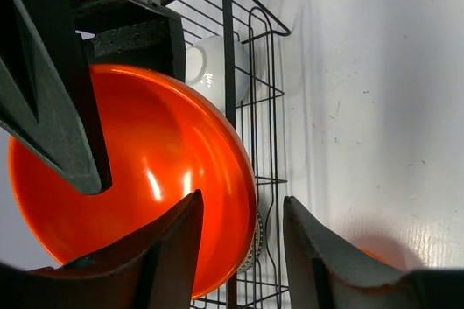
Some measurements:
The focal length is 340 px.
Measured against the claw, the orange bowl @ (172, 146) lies left.
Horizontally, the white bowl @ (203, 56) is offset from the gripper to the left.
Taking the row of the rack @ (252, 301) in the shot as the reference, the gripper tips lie above it.
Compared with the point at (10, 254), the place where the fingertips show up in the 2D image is higher.
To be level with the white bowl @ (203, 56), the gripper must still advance 326 mm.
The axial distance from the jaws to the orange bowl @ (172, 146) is 41 mm.
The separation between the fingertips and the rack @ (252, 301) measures 376 mm.
